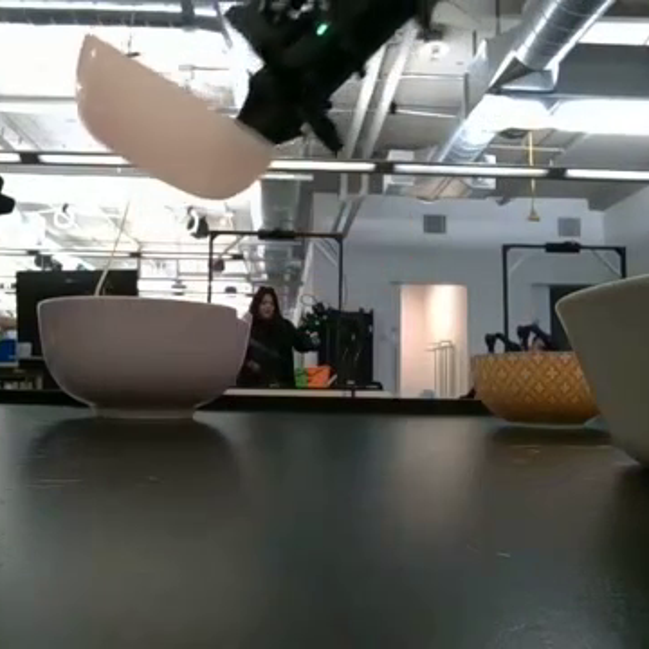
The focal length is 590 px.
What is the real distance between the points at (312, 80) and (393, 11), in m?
0.089
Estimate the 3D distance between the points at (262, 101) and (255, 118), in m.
0.016
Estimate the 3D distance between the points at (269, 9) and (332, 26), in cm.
6.0
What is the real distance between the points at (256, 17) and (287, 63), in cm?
4.1
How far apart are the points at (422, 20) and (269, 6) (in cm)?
13.4
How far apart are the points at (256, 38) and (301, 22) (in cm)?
9.3
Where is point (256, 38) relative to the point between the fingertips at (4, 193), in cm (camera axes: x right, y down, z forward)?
17.6, -12.6, 3.5
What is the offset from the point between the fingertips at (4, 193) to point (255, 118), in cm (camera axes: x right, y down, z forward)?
16.9, -9.5, 11.9
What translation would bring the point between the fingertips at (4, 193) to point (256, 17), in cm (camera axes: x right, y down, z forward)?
17.6, -14.5, 3.9
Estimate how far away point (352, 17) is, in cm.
50.0
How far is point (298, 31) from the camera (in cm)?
52.3
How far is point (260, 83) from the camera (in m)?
0.511
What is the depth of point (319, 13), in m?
0.517
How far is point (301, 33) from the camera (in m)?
0.530
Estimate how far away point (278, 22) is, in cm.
52.6
